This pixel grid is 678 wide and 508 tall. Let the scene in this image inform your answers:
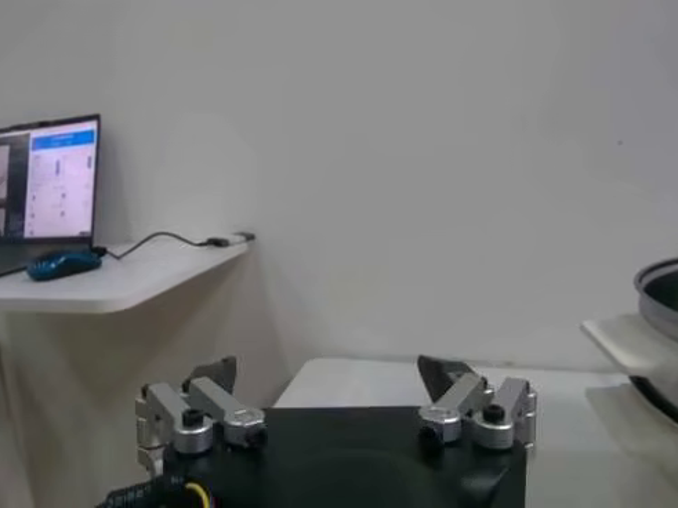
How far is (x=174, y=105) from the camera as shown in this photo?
2.579 feet

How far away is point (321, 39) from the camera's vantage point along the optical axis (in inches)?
27.48

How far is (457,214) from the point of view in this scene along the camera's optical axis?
2.266 feet

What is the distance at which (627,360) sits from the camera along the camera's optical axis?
304 millimetres

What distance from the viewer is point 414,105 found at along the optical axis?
67.9 cm

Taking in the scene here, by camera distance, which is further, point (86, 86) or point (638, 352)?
point (86, 86)

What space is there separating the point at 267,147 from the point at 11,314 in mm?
742

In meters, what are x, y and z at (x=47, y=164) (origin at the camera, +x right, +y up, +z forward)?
(-0.559, 0.171, 0.825)

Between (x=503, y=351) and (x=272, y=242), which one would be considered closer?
(x=503, y=351)

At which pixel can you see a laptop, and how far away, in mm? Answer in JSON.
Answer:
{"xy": [25, 193], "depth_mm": 832}

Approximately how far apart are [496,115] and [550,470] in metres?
0.451

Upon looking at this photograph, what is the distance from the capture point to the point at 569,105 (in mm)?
625

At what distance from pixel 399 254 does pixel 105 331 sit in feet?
2.085

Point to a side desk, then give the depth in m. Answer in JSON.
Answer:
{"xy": [65, 285], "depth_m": 0.543}

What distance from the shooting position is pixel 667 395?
1.048 ft

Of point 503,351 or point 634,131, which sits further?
point 503,351

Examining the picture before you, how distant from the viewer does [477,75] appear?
649 millimetres

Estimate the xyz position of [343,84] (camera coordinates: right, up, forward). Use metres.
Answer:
(0.005, 0.260, 0.701)

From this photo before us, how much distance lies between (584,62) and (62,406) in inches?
46.58
